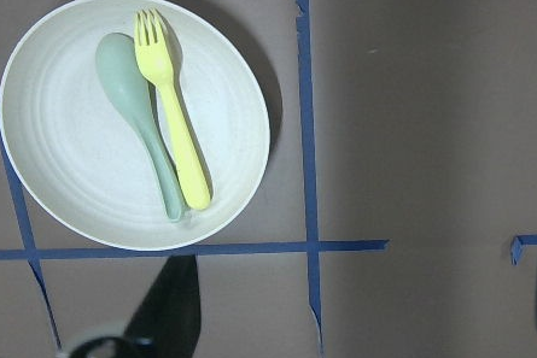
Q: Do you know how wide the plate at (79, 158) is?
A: 7.7 inches
